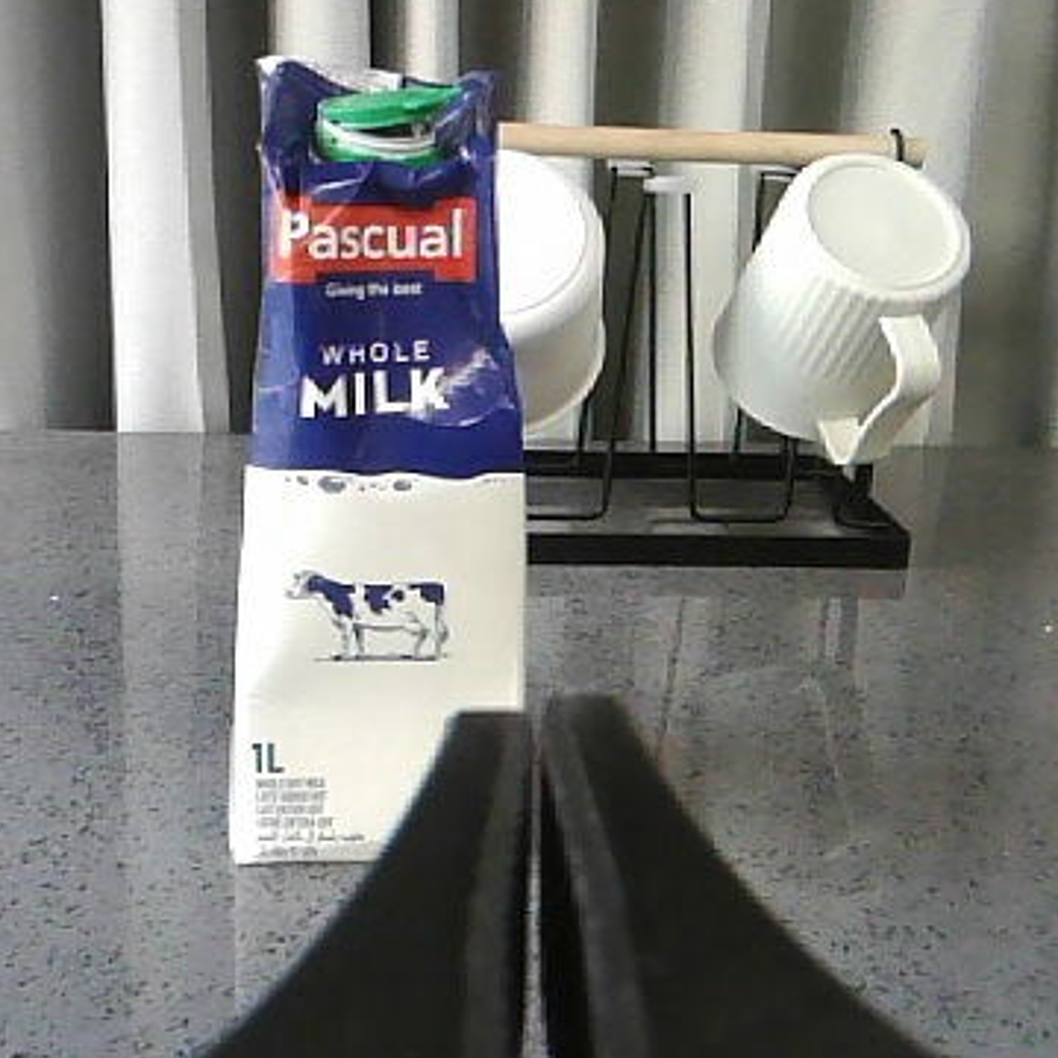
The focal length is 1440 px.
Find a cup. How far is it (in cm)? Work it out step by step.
Position in the image: (821, 333)
Edges: (782, 434), (922, 175)
Apparent size = √((922 - 782)² + (434 - 175)²) = 294 px
Actual size ≈ 12.0 cm
Depth = focal length · actual size / apparent size = 1440 · 12.0 / 294 = 58.8 cm
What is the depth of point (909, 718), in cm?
48.5
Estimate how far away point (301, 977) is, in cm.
7.6
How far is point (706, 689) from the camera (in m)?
0.499
